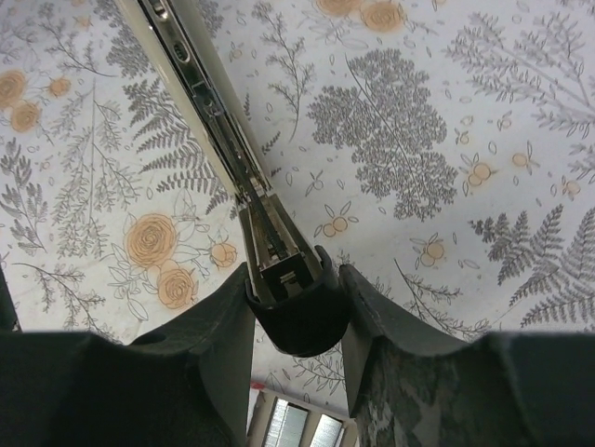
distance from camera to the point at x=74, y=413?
3.4 centimetres

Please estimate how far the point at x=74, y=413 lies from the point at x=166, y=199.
24.6 centimetres

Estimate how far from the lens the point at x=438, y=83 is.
25.1 centimetres

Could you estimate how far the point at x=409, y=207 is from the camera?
23.2 centimetres

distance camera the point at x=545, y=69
24.0 centimetres

